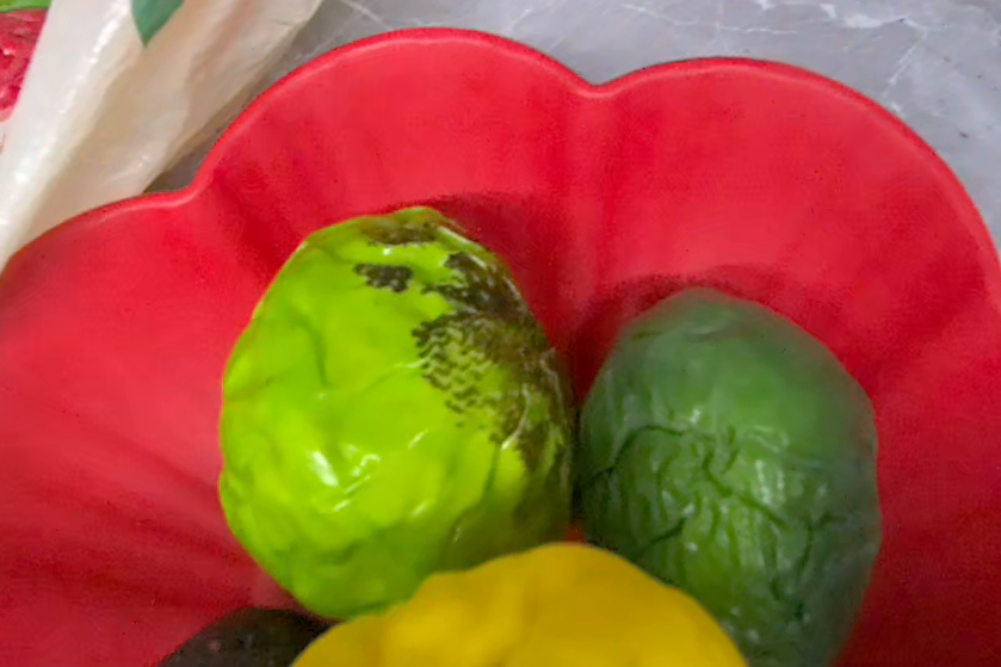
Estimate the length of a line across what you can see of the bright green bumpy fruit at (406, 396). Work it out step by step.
True size ≈ 6.0 cm
Opposite edges: (222, 470), (548, 340)
Size in pixels = √((548 - 222)² + (470 - 340)²) = 351 px
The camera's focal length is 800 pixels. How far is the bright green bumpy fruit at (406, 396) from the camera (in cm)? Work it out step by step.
Distance = focal length · true size / size in pixels = 800 · 6.0 / 351 = 13.7 cm
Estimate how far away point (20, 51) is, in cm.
20.0
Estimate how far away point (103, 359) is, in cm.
17.5
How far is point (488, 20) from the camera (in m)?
0.232
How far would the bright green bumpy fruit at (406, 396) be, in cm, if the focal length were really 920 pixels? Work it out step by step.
Distance = focal length · true size / size in pixels = 920 · 6.0 / 351 = 15.7 cm
